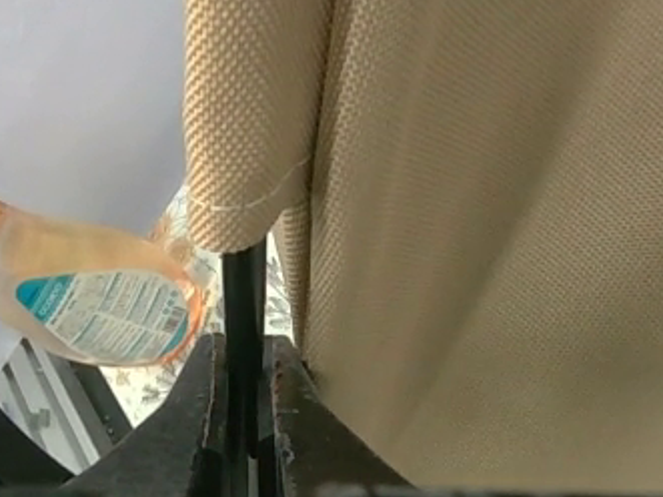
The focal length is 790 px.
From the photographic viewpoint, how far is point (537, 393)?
0.175 m

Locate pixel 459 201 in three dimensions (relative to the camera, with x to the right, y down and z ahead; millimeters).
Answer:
(22, -8, 138)

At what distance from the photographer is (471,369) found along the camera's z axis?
16.9 cm

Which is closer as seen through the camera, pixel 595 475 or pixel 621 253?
pixel 621 253

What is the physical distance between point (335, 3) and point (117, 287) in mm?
387

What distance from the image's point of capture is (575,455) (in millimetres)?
189

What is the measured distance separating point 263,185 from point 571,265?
7.6 cm

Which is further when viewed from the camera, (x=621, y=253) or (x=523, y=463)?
(x=523, y=463)

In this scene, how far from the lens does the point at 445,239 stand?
0.466ft

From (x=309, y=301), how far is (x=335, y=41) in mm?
42

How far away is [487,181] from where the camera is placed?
13.8cm

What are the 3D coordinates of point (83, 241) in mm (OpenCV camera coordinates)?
(-144, -4, 445)

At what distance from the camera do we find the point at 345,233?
11.8cm

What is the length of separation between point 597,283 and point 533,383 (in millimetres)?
29

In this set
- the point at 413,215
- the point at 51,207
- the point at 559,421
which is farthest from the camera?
the point at 51,207

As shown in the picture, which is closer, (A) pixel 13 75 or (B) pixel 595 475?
(B) pixel 595 475

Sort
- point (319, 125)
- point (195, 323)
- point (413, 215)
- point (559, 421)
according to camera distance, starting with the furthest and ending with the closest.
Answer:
point (195, 323) → point (559, 421) → point (413, 215) → point (319, 125)

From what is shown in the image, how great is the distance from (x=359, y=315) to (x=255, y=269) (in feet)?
0.093

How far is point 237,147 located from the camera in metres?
0.097

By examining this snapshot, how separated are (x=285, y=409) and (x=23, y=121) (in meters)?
0.499

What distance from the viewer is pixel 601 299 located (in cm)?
16.0

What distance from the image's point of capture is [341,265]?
0.396ft

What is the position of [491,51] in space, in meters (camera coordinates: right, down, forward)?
(0.024, -0.030, 0.121)
